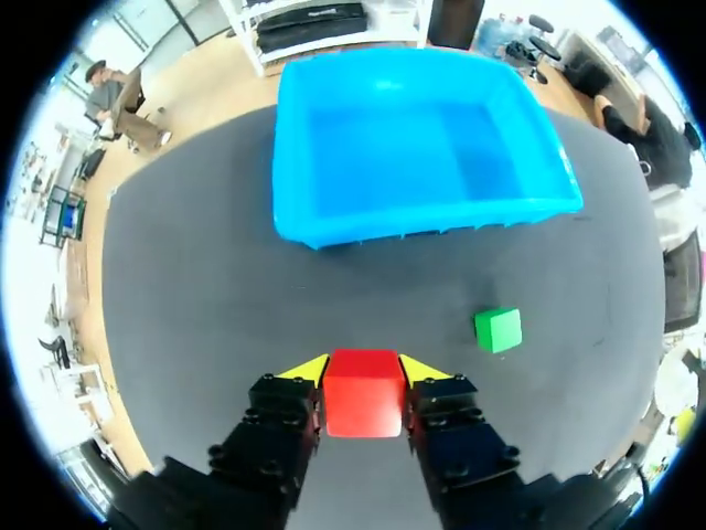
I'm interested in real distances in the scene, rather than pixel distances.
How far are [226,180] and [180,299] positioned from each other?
13.7 centimetres

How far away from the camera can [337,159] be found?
0.195 metres

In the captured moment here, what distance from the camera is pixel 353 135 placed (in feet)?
0.643

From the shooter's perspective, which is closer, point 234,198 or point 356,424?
point 356,424

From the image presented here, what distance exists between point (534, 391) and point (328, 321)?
0.227 m

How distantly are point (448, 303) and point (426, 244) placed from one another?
5.3 centimetres

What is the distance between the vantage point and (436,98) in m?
0.193

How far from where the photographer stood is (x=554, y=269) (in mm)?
182

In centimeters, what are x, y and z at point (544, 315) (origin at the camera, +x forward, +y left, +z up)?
(17.8, -18.1, -4.5)

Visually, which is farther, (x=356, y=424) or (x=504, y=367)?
(x=504, y=367)

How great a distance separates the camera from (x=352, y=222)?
12.0 cm

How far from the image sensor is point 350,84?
16.8 centimetres

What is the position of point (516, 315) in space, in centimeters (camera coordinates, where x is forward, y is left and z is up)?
(15.3, -12.1, -3.6)

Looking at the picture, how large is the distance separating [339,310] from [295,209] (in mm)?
91

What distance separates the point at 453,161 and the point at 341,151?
4.20 inches

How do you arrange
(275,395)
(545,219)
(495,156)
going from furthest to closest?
(495,156), (545,219), (275,395)

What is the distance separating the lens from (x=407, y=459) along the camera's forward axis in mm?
170

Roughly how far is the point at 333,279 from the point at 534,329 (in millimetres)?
199

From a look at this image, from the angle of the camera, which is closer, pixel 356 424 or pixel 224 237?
pixel 356 424

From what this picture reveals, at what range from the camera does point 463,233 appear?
0.619ft

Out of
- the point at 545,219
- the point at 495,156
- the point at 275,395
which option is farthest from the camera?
the point at 495,156

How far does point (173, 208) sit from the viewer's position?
0.200m

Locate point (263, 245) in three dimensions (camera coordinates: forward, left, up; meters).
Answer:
(0.194, 0.090, 0.022)
